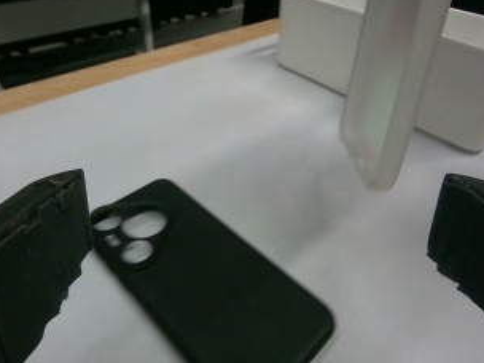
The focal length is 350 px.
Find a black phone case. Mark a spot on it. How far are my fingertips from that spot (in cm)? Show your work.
Where the fingertips would meet: at (257, 195), depth ≈ 11.4 cm
Black phone case: at (209, 288), depth ≈ 20.3 cm
Forward = object depth − fingertip depth = 20.3 − 11.4 = 8.9 cm
Right of the fingertips ≈ -2.0 cm
Down from the fingertips ≈ 6.1 cm
Straight-line distance = √(forward² + right² + down²) = √(8.9² + (-2.0)² + 6.1²) = 11.0 cm
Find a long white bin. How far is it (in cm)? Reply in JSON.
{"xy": [465, 69], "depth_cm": 29.3}
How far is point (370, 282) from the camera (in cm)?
22.0
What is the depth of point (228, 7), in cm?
259.2
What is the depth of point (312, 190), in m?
0.283
